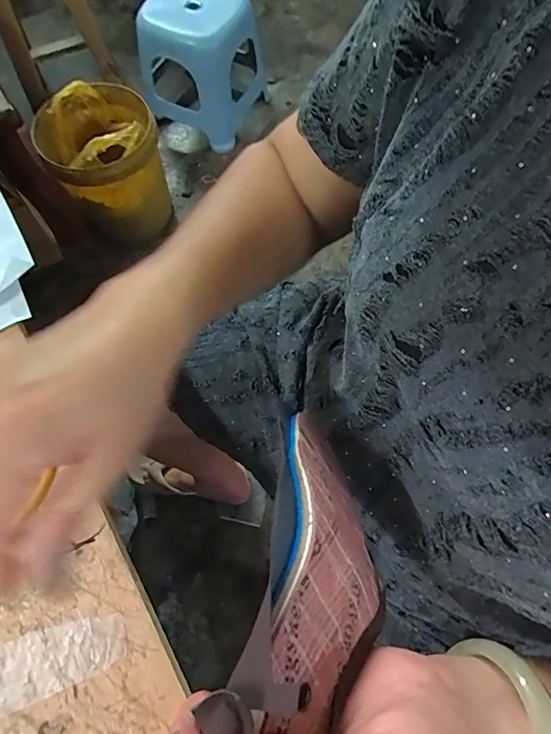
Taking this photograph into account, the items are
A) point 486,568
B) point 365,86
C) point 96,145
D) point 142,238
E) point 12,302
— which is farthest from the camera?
point 142,238

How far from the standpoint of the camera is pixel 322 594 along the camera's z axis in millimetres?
183

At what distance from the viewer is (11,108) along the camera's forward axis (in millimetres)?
782

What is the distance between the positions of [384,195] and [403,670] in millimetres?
216

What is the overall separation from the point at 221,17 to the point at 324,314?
1124mm

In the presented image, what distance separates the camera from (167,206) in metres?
1.254

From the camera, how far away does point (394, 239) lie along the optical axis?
212 millimetres

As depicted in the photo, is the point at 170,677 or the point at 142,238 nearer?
the point at 170,677

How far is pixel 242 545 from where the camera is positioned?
0.951 meters

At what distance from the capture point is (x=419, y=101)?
0.666 feet

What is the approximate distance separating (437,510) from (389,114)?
215 millimetres

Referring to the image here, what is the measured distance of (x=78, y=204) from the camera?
1025 millimetres

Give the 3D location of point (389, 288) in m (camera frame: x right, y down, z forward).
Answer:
(0.055, -0.038, 0.214)

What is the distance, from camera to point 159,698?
0.881 ft

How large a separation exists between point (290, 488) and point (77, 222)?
104.1 cm

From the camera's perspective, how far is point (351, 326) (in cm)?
24.8

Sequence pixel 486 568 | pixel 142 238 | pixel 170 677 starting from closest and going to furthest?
pixel 486 568 → pixel 170 677 → pixel 142 238

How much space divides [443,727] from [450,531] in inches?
3.98

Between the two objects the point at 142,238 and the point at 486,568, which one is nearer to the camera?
the point at 486,568

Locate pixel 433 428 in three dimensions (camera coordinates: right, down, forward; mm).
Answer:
(78, 30, 219)

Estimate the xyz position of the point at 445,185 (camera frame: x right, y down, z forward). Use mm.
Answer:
(72, -77, 189)

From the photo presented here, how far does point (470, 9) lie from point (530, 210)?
85mm

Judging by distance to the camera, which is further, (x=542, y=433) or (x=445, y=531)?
(x=445, y=531)
